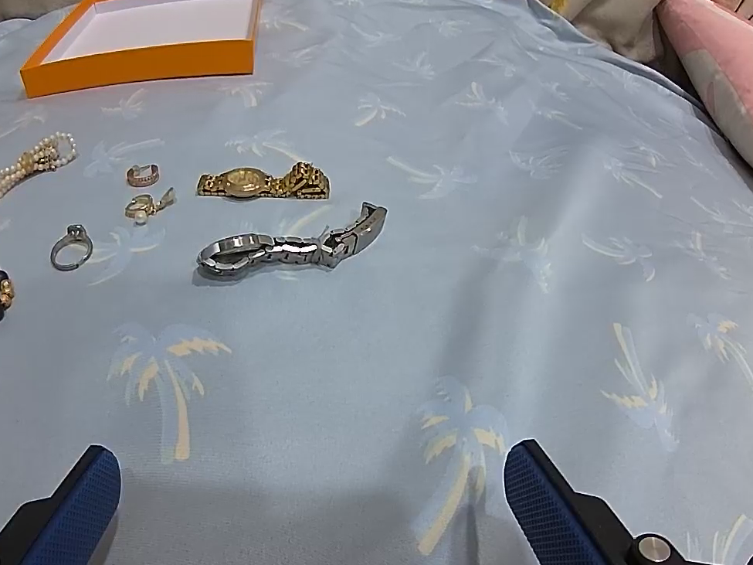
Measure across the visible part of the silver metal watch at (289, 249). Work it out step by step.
Physical span ≈ 8.1 cm
Edge pixels: (204, 271), (382, 226)
Apparent span = √((382 - 204)² + (271 - 226)²) = 184 px
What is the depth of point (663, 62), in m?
0.498
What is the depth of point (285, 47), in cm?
39.2
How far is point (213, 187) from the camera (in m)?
0.230
